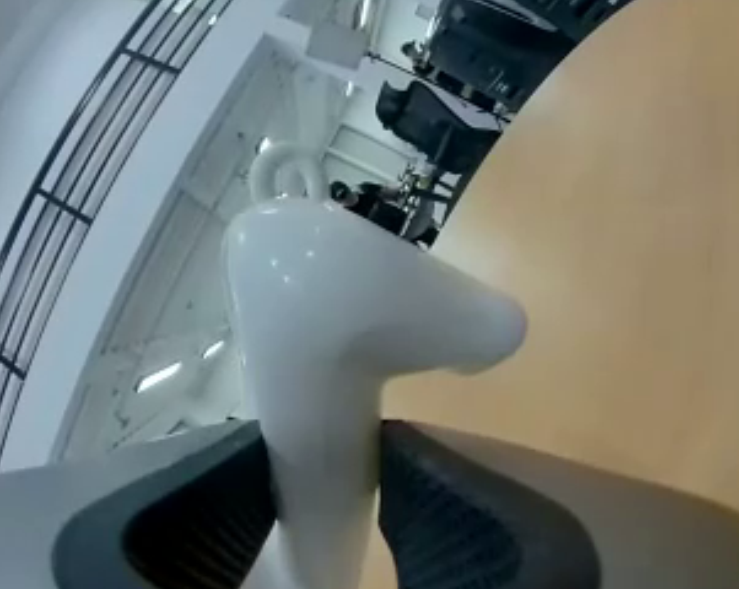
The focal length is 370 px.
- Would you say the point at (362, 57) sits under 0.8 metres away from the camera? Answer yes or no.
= no
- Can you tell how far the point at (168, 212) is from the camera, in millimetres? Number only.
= 2448
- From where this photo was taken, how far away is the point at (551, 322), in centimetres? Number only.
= 33.4
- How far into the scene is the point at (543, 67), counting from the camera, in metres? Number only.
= 1.787
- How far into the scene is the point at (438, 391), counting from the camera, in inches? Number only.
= 19.9
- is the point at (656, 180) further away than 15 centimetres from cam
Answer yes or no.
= yes
